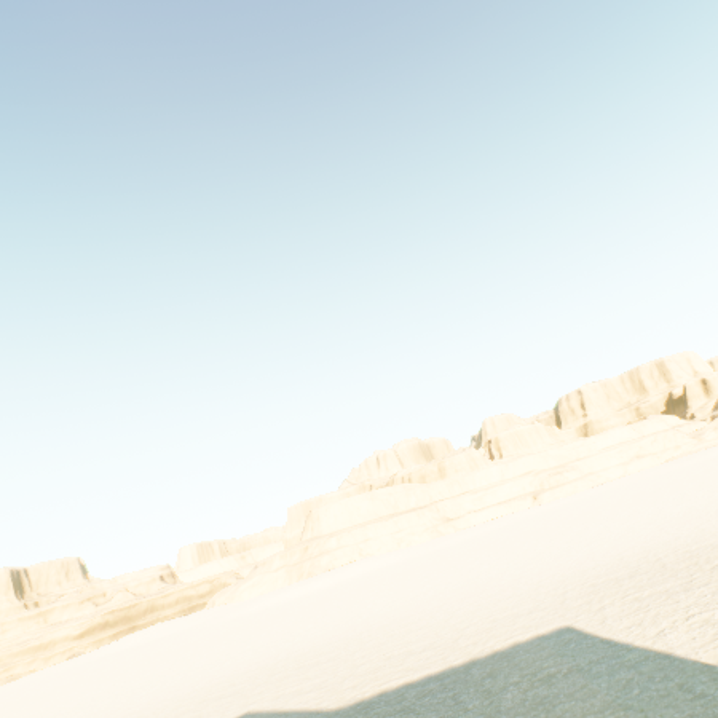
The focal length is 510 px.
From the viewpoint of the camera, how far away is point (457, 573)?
34.0 meters

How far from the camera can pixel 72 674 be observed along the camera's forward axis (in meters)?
57.8

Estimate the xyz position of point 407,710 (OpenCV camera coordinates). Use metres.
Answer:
(1.25, 7.96, 12.58)

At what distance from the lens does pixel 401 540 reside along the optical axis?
7748 centimetres

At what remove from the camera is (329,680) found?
17999mm

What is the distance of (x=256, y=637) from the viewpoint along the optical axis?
36447mm

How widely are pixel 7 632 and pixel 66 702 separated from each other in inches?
2598

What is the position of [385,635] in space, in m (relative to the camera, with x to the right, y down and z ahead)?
(1.31, 11.12, 22.08)

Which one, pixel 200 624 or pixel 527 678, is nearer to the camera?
pixel 527 678

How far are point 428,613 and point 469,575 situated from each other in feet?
28.0

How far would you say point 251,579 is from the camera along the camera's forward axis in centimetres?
8171

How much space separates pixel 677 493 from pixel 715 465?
744 inches

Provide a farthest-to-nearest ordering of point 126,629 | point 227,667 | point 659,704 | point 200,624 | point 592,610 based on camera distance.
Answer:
point 126,629, point 200,624, point 227,667, point 592,610, point 659,704

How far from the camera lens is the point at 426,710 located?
12.1 metres

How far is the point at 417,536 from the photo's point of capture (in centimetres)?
7770

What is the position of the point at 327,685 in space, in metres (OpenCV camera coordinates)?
(-0.77, 10.14, 17.46)

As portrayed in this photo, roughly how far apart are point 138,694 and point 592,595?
24.0 metres

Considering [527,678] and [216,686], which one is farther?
[216,686]

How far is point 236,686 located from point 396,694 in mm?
10889

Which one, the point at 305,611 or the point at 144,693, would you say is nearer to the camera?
the point at 144,693

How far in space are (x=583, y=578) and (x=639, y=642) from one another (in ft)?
29.2

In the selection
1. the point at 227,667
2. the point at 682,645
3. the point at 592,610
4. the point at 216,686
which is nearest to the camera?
the point at 682,645

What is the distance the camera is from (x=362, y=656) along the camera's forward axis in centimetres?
1975
